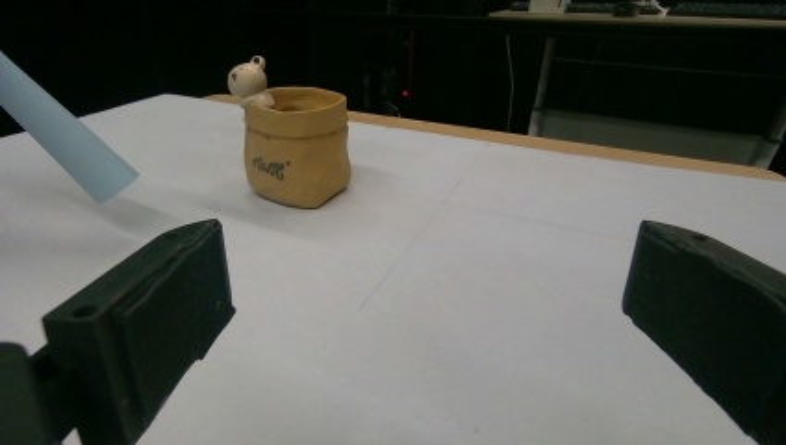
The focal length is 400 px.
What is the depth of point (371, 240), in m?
0.276
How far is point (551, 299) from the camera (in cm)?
22.3
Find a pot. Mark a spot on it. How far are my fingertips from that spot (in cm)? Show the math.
Where the fingertips would meet: at (424, 246), depth ~ 11.2 cm
Pot: at (295, 149), depth ~ 28.6 cm
Forward = object depth - fingertip depth = 28.6 - 11.2 = 17.4 cm
Right of the fingertips ~ -7.7 cm
Down from the fingertips ~ -5.8 cm
Distance = sqrt(forward**2 + right**2 + down**2) = sqrt(17.4**2 + (-7.7)**2 + (-5.8)**2) = 19.9 cm
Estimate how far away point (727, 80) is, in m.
1.320
